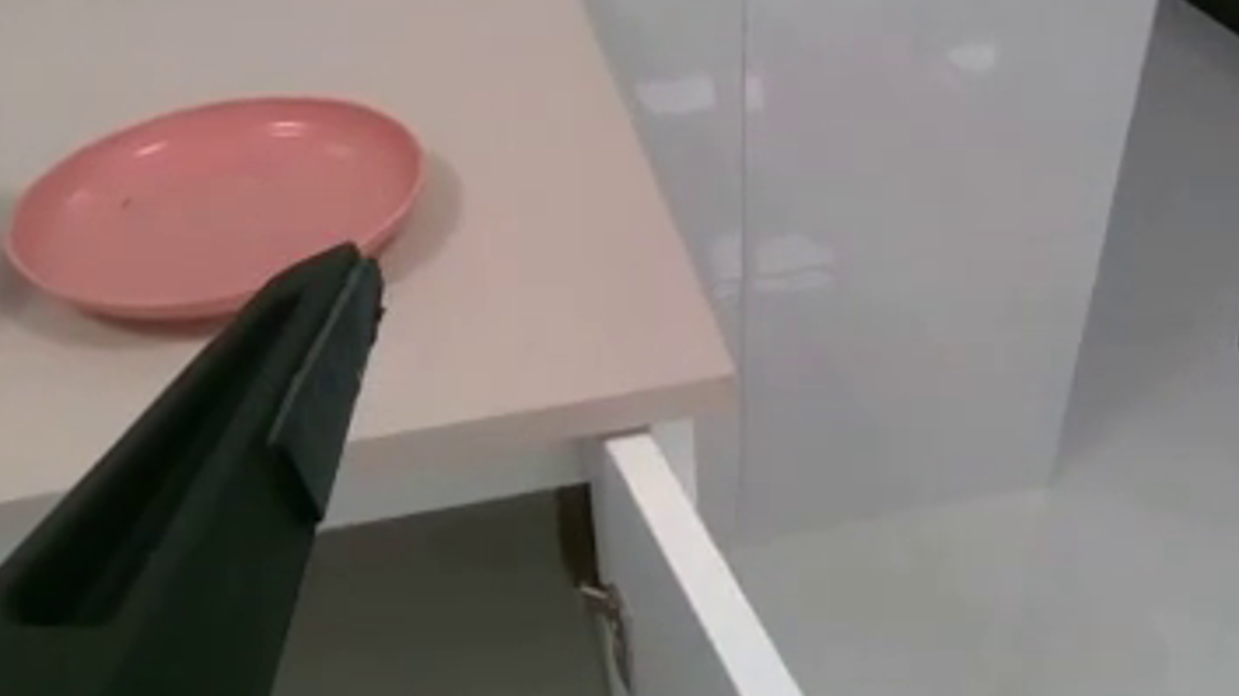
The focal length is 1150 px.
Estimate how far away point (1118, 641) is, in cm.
115.6
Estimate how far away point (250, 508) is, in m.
0.093
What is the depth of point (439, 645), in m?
0.724
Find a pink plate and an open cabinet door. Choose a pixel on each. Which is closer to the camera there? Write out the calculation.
Pink plate: pixel (208, 201), depth ≈ 50.4 cm
Open cabinet door: pixel (726, 687), depth ≈ 35.6 cm
Compare the depths: 35.6 < 50.4
Closer to the camera: open cabinet door
